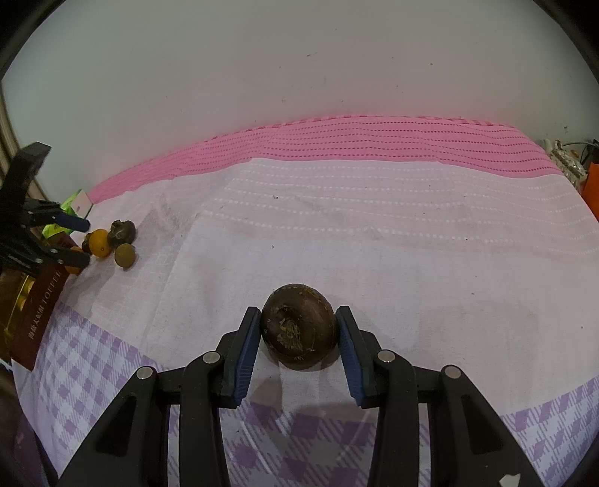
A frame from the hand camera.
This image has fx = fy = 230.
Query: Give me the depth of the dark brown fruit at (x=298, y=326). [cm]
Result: 10.1 centimetres.
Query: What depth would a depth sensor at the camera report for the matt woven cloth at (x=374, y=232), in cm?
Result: 15.9 centimetres.
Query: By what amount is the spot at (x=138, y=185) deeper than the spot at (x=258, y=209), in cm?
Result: 15.0 centimetres.
